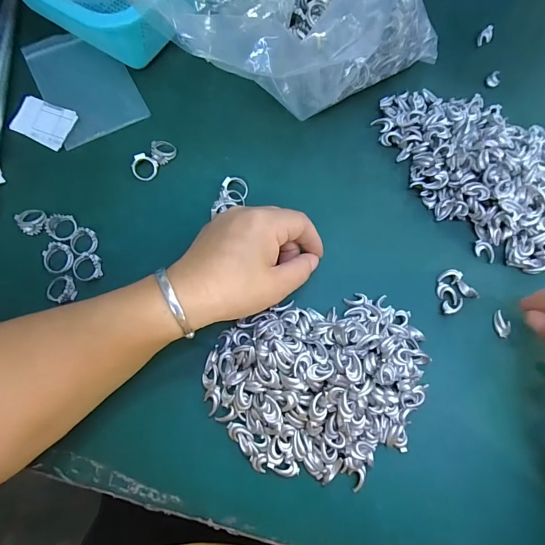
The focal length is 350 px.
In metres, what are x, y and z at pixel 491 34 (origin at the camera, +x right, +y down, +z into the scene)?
(0.221, -0.240, 0.355)

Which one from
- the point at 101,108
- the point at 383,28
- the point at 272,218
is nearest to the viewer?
the point at 272,218

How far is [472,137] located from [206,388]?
30.5 cm

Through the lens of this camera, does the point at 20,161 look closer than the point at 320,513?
No

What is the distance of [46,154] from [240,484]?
310mm

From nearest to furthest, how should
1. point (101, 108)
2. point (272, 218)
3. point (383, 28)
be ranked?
point (272, 218) < point (383, 28) < point (101, 108)

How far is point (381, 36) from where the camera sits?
0.283 m

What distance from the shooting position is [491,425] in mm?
264

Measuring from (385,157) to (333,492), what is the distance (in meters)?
0.275

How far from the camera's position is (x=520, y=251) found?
0.937 feet

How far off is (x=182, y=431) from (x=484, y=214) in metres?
0.294

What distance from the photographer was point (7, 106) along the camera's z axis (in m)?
0.312

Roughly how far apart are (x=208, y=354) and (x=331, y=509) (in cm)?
13.8

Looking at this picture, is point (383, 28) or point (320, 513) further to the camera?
point (383, 28)

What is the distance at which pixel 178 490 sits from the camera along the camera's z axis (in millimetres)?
248

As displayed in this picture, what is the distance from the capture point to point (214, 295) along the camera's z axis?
21.8cm

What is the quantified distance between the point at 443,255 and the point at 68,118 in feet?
1.131

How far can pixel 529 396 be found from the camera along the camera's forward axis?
0.268 meters

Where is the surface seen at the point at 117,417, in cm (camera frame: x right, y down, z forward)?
(-11.3, 10.5, 25.6)

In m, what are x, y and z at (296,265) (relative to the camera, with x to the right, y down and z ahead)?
(0.017, -0.005, 0.254)

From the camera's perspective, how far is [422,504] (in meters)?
0.247

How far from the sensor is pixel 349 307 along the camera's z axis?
0.280 metres
